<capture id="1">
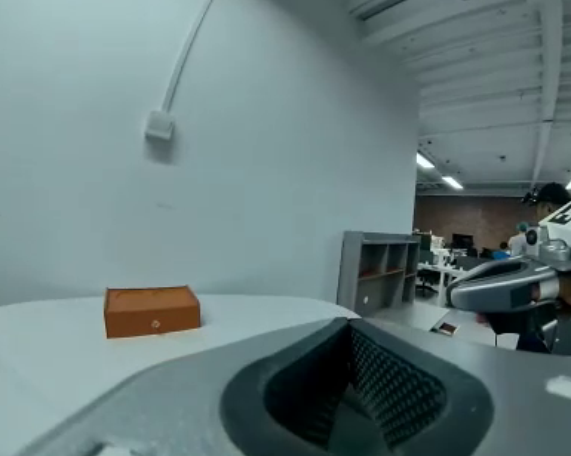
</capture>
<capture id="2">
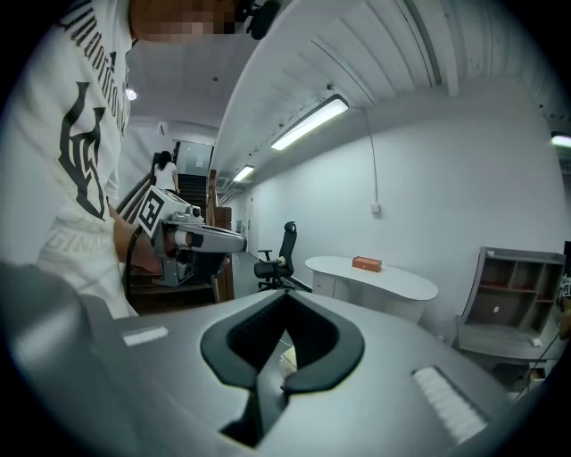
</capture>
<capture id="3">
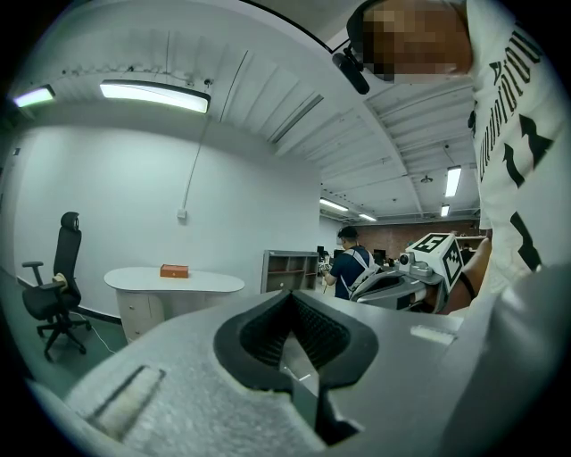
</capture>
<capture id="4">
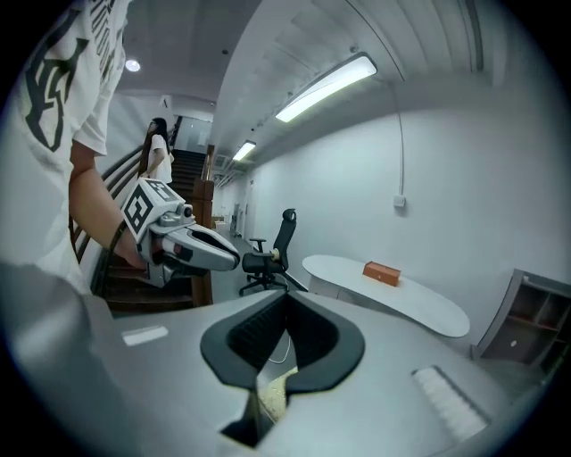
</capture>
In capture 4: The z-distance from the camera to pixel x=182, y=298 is 122 cm.
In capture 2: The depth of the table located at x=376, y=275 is 107 cm.
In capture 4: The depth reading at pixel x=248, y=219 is 450 cm.
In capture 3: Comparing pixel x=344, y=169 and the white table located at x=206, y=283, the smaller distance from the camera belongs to the white table located at x=206, y=283.
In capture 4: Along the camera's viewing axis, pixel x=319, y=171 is 188 cm out.
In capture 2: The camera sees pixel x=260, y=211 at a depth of 424 cm.
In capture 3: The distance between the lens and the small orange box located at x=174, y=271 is 103 cm.
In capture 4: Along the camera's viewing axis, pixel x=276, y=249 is 206 cm out.
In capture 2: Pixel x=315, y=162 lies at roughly 223 cm from the camera.
